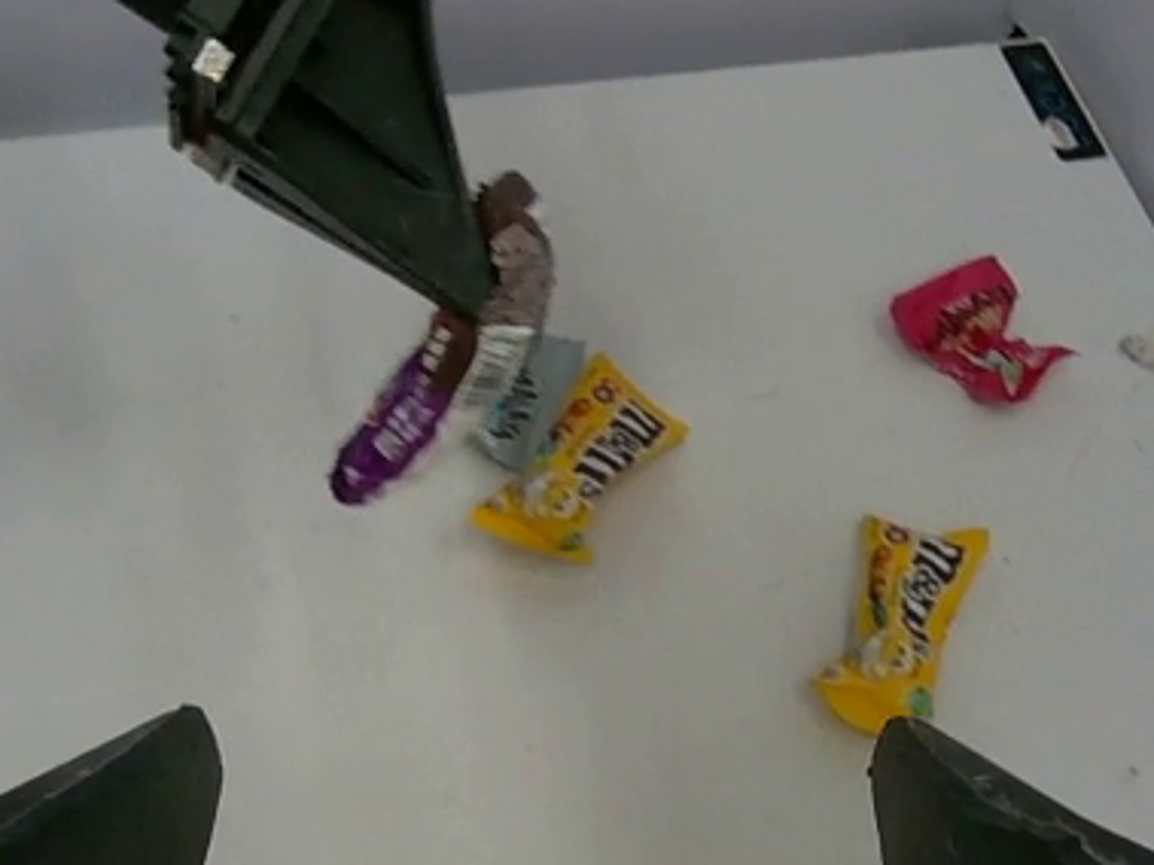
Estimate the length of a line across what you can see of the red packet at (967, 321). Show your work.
Actual size: about 8.8 cm
Edges: (935, 280), (1027, 397)
Apparent size = sqrt((1027 - 935)^2 + (397 - 280)^2) = 149 px
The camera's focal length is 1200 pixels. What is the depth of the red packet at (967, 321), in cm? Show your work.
Distance = focal length * actual size / apparent size = 1200 * 8.8 / 149 = 70.9 cm
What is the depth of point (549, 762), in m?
0.561
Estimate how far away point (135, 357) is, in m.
0.645
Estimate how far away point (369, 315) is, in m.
0.670
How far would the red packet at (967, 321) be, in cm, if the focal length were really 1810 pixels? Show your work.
Distance = focal length * actual size / apparent size = 1810 * 8.8 / 149 = 106.9 cm
